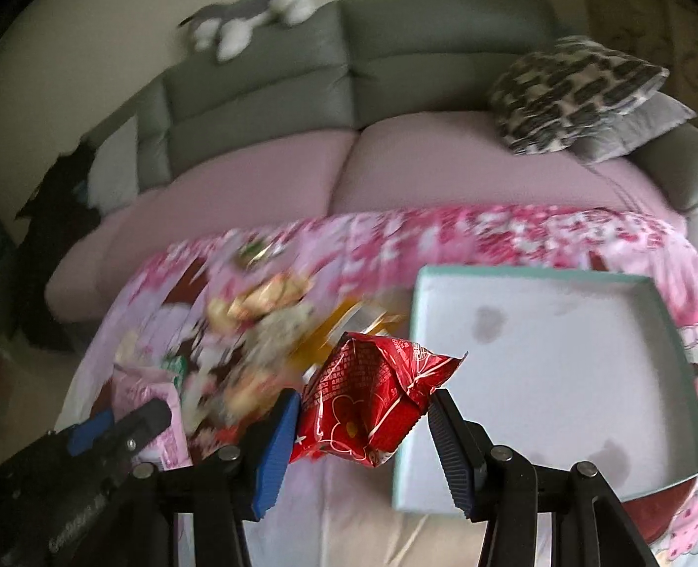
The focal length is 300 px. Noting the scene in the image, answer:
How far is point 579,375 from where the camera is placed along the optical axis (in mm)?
207

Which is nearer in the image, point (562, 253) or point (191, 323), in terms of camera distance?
point (562, 253)

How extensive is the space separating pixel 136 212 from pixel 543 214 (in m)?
1.128

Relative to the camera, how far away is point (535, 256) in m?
0.317

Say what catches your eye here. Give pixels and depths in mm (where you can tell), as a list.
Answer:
- patterned cushion (573, 90)
- red snack packet (371, 401): 103 mm
- pink packet (174, 445): 146 mm
- shallow teal-rimmed tray (529, 278): 279 mm
- plush toy (252, 16)

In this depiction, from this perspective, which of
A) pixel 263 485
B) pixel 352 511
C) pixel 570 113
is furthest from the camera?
pixel 570 113

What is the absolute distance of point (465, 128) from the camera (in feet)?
2.010

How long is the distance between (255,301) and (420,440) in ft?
0.722

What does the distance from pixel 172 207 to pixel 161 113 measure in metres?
0.665

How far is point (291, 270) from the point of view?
39.0cm

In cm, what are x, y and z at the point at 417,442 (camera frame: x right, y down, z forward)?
(5.4, 12.3, 21.0)

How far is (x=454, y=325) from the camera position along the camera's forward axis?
0.914ft

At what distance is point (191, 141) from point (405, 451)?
4.017 ft

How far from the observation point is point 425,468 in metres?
0.194

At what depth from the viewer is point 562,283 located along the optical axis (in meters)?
0.268

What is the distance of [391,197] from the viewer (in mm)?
484

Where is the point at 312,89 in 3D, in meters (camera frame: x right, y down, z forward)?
(-0.124, -0.642, 0.850)
